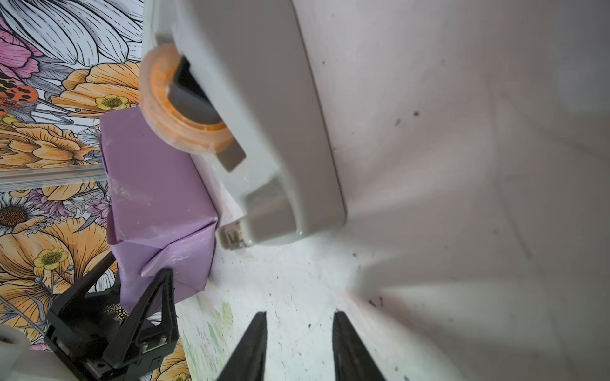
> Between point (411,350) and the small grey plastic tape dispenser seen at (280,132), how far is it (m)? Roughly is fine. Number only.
0.10
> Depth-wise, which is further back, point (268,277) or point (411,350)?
point (268,277)
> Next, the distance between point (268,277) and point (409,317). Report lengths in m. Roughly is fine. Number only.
0.11
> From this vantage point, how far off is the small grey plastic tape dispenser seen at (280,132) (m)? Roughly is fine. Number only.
0.08
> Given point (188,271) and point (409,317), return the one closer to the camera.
point (409,317)
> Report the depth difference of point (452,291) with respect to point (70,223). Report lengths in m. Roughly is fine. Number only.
-0.59
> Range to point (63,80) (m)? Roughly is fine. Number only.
0.39
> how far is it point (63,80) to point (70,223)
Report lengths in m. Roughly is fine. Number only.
0.48
